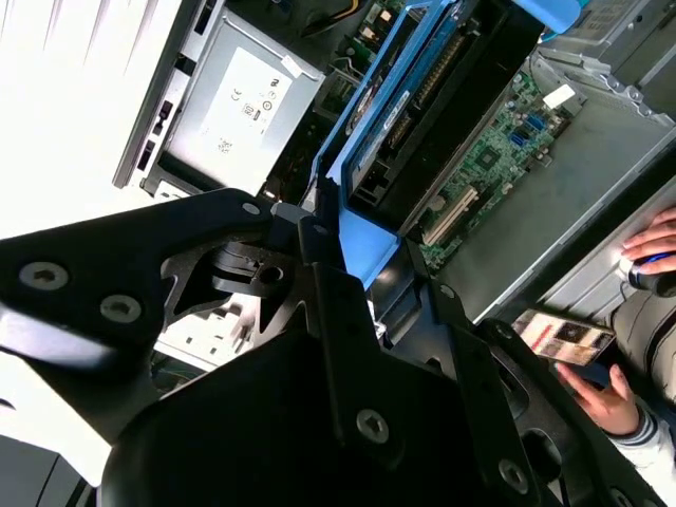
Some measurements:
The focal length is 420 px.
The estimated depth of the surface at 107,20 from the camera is 41.5 cm.
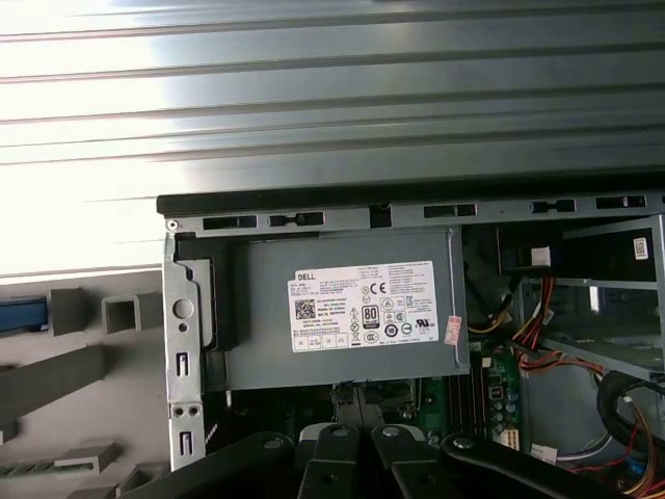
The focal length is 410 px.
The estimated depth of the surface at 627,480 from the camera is 35.9 cm.
